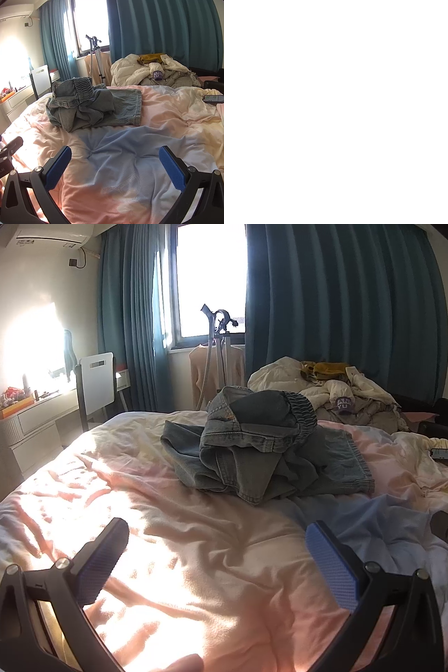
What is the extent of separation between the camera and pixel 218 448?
0.322 meters

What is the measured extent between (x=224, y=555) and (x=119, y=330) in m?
1.930

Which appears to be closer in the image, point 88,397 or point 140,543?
point 140,543

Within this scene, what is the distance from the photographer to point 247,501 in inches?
12.46

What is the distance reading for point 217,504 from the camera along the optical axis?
33.2 cm

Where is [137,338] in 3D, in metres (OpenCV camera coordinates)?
(-0.701, -0.913, 1.470)

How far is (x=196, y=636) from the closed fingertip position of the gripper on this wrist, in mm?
142

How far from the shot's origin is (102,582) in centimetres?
6.9

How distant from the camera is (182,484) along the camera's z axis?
37.3cm

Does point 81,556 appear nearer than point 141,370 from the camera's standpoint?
Yes

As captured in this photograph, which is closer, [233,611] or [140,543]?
[233,611]

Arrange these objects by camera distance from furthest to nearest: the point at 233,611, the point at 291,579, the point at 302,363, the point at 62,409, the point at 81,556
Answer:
the point at 302,363, the point at 62,409, the point at 291,579, the point at 233,611, the point at 81,556

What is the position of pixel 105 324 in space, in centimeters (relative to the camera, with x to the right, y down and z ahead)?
(-105.2, -113.8, 144.7)

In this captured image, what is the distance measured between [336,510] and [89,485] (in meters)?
0.448

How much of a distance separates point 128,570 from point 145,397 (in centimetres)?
168.0

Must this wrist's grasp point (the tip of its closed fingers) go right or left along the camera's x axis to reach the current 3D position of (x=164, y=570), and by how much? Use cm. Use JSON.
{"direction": "left", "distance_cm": 6.4}

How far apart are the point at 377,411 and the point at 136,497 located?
1133 millimetres

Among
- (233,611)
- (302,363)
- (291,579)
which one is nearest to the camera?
(233,611)

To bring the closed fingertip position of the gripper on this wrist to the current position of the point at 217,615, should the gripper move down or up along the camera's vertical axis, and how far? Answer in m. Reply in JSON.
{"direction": "down", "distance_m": 0.126}

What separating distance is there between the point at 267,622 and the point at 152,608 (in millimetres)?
126

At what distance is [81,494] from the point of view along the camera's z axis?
1.082 feet

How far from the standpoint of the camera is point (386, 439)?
0.467m

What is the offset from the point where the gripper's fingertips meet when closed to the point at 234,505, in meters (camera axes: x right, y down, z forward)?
(0.021, 0.048, 0.192)

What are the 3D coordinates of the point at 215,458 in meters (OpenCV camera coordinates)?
(-0.013, 0.016, 0.321)

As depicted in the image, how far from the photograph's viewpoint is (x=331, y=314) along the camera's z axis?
1.100 m

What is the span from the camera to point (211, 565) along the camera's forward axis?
22.8cm

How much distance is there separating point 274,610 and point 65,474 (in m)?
0.473
